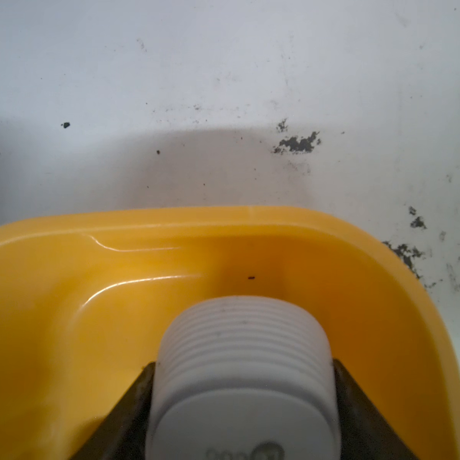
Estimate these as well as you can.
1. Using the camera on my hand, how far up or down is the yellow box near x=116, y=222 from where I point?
In the gripper frame, the vertical correction needed to align with the yellow box near x=116, y=222 is 2 inches up.
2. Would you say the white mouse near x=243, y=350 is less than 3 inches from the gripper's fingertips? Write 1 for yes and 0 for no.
1
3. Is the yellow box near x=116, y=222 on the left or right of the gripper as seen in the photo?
To reach the yellow box near x=116, y=222, the hand has to go left.
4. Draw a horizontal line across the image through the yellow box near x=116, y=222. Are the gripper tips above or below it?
In the image, the gripper tips are below the yellow box near x=116, y=222.
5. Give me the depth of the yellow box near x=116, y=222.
Relative to the camera, the yellow box near x=116, y=222 sits at a depth of 3 inches.
